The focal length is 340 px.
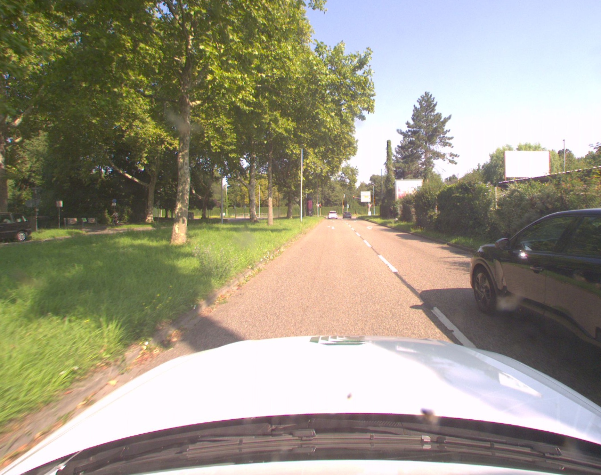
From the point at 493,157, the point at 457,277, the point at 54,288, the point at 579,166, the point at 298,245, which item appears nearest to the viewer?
the point at 54,288

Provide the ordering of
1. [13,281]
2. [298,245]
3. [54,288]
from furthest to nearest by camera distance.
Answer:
[298,245], [13,281], [54,288]

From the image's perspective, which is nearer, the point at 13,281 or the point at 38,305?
the point at 38,305

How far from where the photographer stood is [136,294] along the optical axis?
536 cm

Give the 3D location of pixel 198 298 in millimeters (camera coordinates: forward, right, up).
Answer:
(5654, -1573, -945)

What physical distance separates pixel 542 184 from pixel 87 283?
1114cm

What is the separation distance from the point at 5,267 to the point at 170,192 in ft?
198

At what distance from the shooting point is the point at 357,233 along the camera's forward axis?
21.8 meters

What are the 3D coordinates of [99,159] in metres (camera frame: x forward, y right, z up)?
(36.21, -20.28, 7.98)

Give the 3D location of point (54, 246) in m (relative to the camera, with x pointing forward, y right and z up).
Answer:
(11.16, -7.40, -0.20)

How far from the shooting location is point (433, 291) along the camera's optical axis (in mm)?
6276

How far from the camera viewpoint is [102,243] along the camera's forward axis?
12.2m

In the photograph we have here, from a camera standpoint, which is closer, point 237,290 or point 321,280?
point 237,290

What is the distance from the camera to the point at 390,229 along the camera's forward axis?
2610cm

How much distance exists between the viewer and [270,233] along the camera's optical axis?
1620cm

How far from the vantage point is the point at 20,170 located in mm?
25397

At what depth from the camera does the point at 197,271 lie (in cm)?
705

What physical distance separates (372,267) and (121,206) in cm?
4696

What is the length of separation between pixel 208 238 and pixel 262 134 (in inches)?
219

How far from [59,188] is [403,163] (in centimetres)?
4390

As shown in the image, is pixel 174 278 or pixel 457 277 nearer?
pixel 174 278

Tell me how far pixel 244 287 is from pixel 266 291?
609 millimetres

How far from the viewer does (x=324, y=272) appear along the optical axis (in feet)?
28.0
